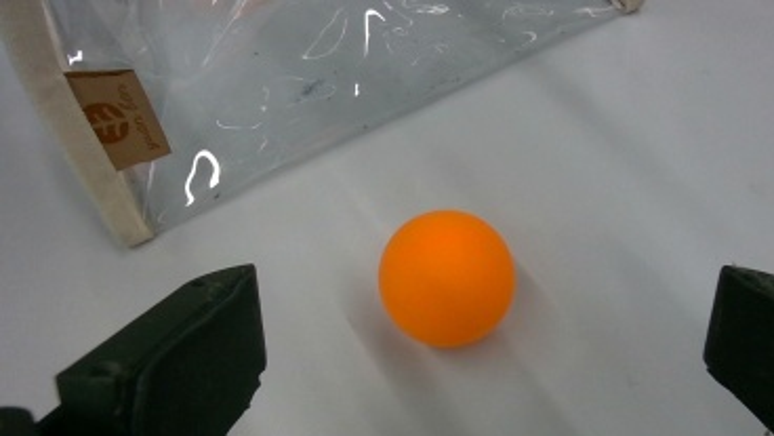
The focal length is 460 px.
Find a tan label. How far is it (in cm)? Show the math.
Location: (114, 116)
Edges: (98, 73), (142, 161)
Size in pixels = √((142 - 98)² + (161 - 73)²) = 98 px
Physical size ≈ 2.9 cm
Depth = focal length · physical size / size in pixels = 460 · 2.9 / 98 = 13.6 cm
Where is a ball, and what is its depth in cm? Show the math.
Location: (446, 276)
Edges: (379, 280), (516, 280)
Size in pixels = 516 - 379 = 137 px
Physical size ≈ 3.8 cm
Depth = focal length · physical size / size in pixels = 460 · 3.8 / 137 = 12.8 cm
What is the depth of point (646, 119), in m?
0.190
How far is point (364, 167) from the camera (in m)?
0.179
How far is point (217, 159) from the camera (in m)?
0.182
